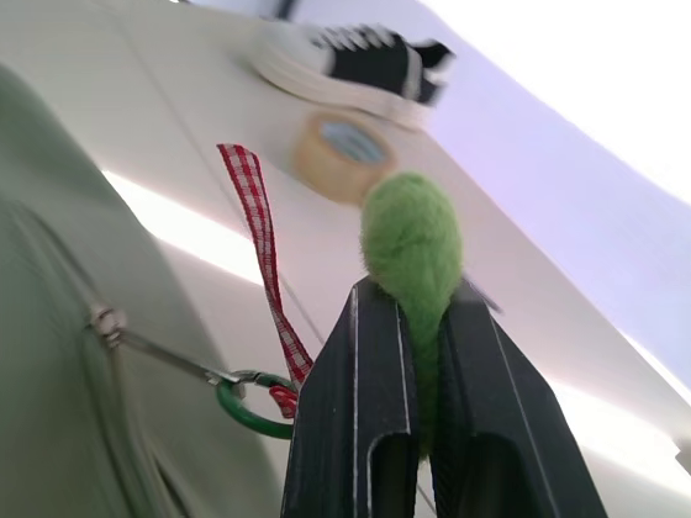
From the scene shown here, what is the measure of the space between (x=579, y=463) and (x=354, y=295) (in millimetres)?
39

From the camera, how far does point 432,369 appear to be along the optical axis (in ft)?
0.236

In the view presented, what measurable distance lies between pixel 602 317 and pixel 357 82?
0.391 meters

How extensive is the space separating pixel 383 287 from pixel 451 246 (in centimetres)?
1.3

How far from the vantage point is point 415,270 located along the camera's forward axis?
0.248 feet

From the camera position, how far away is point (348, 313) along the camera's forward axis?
75 millimetres

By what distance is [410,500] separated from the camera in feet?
0.207

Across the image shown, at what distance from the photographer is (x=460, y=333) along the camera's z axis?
0.228ft

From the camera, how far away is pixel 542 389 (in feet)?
0.212

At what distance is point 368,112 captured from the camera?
2.021ft

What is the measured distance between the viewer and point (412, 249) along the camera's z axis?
76 mm

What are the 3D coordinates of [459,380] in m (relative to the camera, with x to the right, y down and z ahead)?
(0.015, 0.016, 0.064)

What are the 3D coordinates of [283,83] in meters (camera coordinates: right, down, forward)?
(-0.069, -0.197, 0.544)

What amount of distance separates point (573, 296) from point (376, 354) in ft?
1.804

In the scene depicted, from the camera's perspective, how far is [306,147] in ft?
1.464

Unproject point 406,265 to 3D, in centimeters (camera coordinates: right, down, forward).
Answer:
(1.0, 0.1, 7.6)

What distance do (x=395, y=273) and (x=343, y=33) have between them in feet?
1.801
